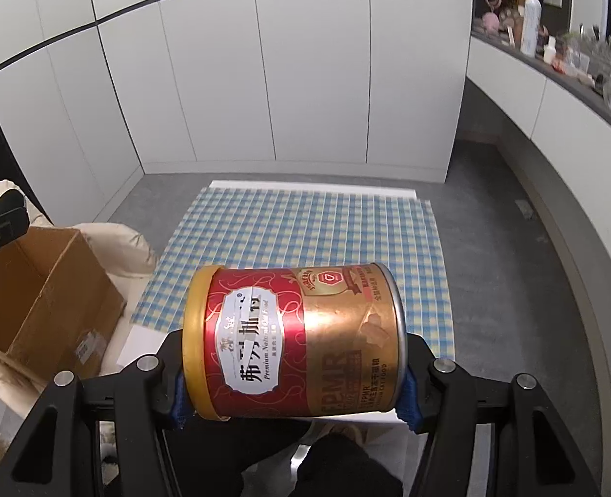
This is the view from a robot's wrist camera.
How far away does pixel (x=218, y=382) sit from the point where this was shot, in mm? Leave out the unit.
78

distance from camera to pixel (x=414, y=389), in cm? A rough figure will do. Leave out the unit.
7

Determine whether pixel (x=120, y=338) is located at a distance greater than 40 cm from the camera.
Yep

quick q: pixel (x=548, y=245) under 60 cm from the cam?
Nope

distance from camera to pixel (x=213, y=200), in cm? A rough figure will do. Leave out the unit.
74

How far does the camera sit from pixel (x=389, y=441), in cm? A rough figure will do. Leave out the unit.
73

